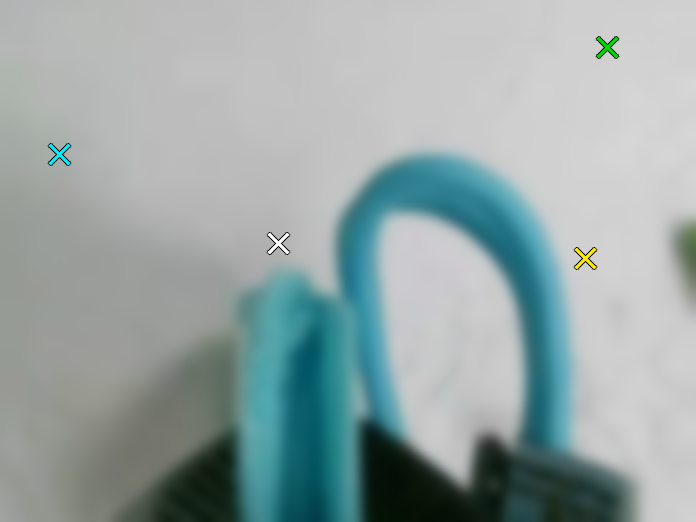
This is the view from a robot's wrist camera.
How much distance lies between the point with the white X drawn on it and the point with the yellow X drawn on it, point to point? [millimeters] 136
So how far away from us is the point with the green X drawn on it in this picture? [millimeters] 320
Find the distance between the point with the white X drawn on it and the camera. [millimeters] 296
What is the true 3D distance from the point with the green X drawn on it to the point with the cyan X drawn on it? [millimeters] 251
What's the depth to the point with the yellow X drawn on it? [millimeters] 306
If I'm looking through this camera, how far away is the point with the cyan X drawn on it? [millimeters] 295
